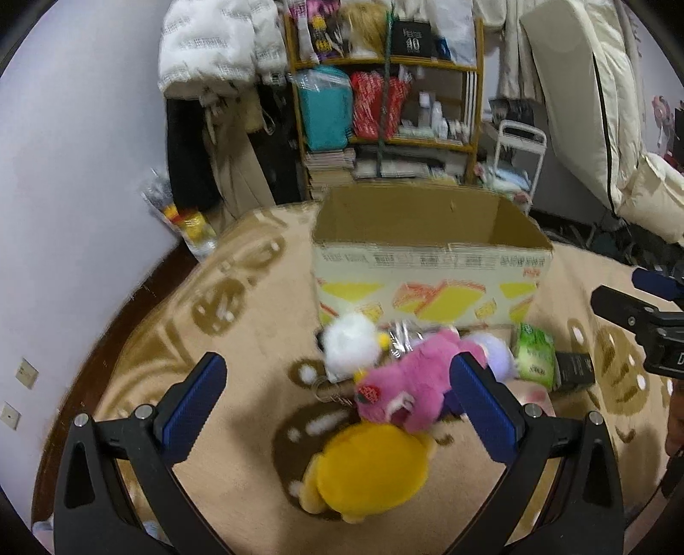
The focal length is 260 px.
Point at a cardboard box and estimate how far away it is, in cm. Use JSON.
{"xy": [423, 253], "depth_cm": 20.7}
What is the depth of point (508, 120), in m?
0.606
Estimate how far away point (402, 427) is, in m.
0.178
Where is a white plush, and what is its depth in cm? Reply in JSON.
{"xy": [350, 340], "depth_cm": 22.4}
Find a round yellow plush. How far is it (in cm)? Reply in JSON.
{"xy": [371, 467], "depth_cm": 15.5}
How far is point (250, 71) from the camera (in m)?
0.552
